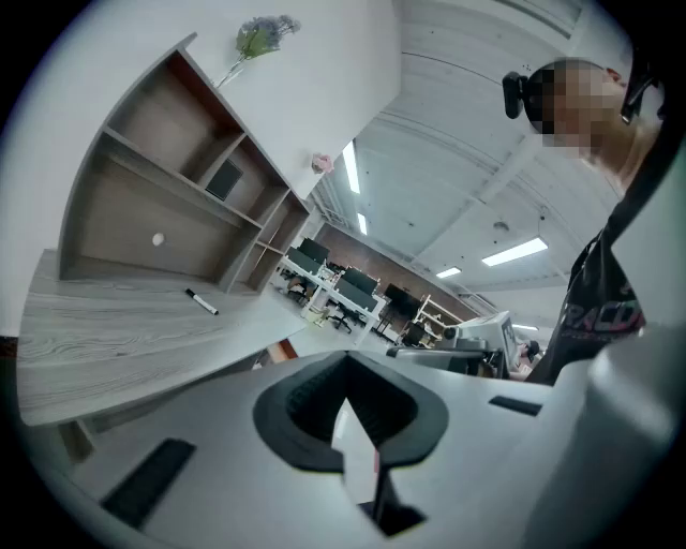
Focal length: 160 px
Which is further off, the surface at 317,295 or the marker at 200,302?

The surface at 317,295.

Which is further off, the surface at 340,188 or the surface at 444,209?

The surface at 340,188.

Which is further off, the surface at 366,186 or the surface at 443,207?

The surface at 366,186.

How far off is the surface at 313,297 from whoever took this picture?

2.60 m.

